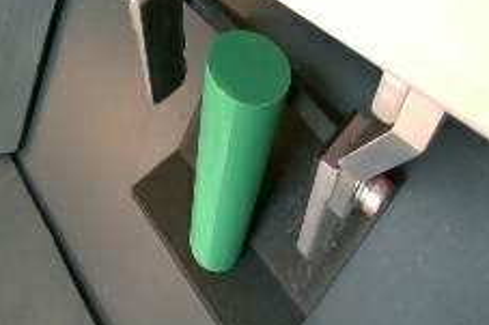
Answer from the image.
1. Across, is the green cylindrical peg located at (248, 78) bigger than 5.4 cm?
No.
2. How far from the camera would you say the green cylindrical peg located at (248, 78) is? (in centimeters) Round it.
12 cm.
